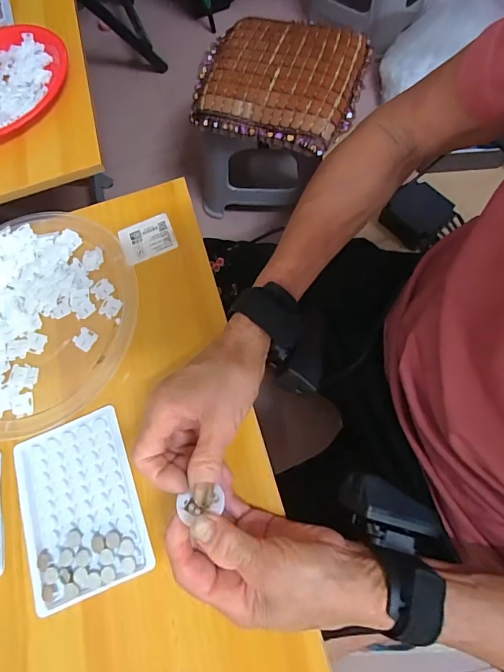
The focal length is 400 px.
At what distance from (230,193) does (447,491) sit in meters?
0.690

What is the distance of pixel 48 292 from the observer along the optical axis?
1.263 feet

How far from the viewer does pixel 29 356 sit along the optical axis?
374 millimetres

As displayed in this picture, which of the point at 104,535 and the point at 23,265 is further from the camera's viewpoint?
the point at 23,265

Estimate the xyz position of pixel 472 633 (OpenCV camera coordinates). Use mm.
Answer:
(126, 171, 290)

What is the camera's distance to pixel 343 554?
0.295 metres

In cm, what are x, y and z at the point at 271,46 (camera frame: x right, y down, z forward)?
(3.0, -53.6, 67.2)

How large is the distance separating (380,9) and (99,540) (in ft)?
3.774

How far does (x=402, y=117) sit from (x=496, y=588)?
324 mm

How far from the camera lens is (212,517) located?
282 mm

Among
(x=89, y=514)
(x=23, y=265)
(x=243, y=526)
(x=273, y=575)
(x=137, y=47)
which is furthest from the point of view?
(x=137, y=47)

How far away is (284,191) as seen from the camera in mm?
848

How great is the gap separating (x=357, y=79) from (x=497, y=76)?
0.528 meters

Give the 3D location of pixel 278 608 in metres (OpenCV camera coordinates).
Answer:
(0.010, 0.161, 0.277)

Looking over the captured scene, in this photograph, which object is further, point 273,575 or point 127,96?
point 127,96

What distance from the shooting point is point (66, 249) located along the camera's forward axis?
1.316 feet

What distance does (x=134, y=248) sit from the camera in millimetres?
413

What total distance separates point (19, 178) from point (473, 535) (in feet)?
2.800

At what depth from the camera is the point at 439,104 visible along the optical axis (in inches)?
10.88

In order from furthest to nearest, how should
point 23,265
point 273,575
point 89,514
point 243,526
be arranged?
point 23,265, point 89,514, point 243,526, point 273,575

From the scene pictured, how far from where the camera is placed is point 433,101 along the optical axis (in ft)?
0.917

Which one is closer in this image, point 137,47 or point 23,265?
point 23,265

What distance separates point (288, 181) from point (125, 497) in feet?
2.797
